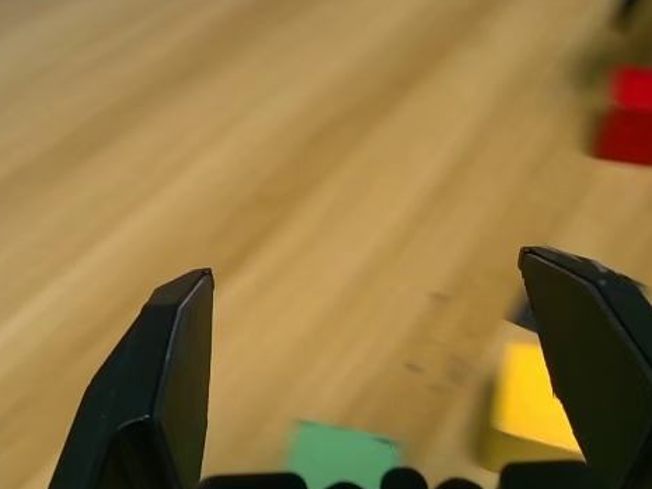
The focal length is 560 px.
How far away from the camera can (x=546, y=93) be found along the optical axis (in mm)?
415

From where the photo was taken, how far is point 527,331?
0.28 metres

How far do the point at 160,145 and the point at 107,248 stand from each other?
0.11 metres

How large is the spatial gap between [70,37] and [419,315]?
1.429 ft

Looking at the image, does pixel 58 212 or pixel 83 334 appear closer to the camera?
pixel 83 334

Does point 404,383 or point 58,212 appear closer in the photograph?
point 404,383

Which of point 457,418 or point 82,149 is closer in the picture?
point 457,418

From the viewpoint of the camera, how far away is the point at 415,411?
0.26m

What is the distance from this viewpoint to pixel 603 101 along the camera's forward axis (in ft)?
1.31

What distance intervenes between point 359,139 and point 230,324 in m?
0.17

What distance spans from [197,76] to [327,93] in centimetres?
11.4

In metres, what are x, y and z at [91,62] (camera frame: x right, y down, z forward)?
(-0.209, -0.163, 0.485)

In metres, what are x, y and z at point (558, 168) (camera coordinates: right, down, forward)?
(0.148, -0.048, 0.360)

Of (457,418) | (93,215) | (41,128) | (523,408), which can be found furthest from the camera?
(41,128)

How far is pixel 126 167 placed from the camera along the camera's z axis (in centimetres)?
38.3

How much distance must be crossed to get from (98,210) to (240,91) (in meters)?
0.16

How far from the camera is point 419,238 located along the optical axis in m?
0.33

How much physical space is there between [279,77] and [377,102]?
0.290 ft

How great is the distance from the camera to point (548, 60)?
17.35 inches

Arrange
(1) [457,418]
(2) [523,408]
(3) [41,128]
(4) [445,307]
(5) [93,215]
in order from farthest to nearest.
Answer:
1. (3) [41,128]
2. (5) [93,215]
3. (4) [445,307]
4. (1) [457,418]
5. (2) [523,408]

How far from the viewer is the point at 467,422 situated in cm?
24.9

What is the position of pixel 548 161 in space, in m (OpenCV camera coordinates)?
(0.144, -0.054, 0.366)

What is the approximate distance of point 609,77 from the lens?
0.41m
